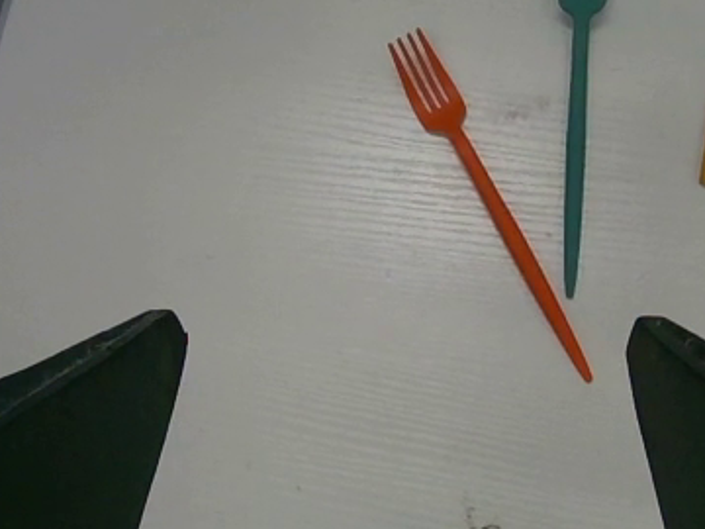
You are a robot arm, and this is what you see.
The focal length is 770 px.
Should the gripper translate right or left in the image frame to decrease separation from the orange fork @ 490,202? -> right
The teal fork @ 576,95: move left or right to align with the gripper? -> left
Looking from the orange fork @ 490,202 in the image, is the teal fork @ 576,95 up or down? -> up
